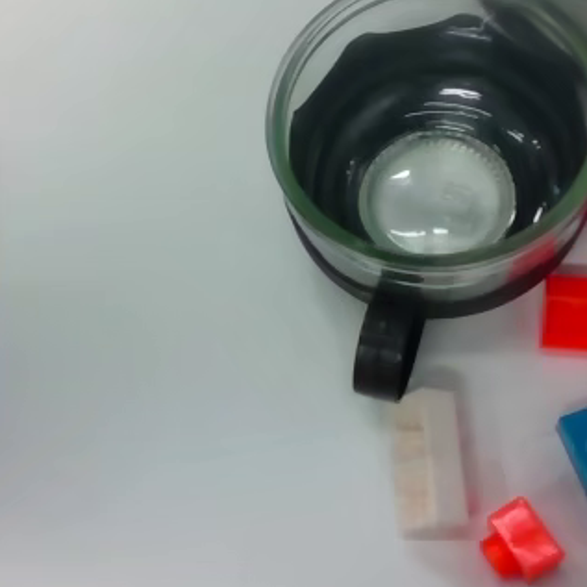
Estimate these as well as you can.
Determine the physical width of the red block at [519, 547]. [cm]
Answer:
Approx. 1.5 cm
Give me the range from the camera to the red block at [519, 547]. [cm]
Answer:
Approx. 25.7 cm
